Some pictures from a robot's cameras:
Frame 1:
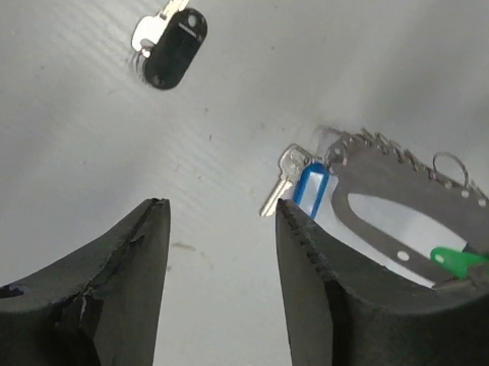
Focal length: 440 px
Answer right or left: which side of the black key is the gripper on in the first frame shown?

right

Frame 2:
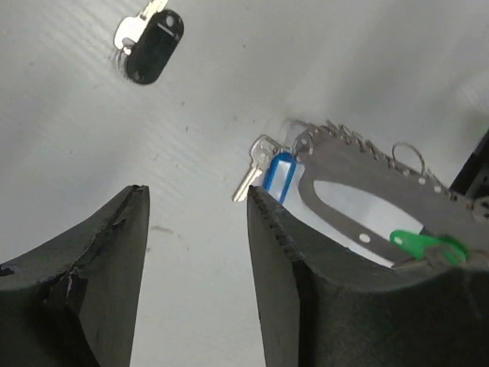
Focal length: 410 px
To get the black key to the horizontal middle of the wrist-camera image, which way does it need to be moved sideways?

right

